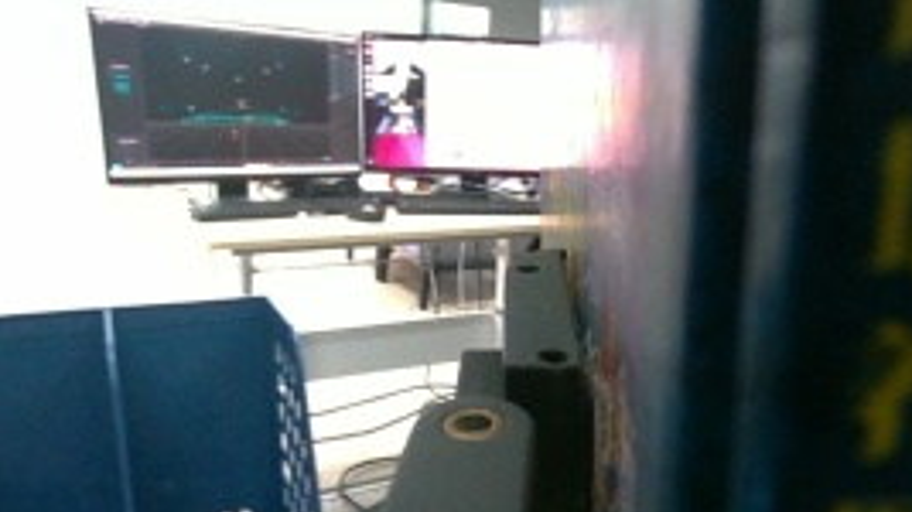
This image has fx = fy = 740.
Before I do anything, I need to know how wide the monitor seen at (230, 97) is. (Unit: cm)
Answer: Approximately 35.9 cm.
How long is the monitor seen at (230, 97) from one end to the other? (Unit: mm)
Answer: Approximately 606 mm.
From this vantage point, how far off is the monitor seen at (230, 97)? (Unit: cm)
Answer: Approximately 172.9 cm.
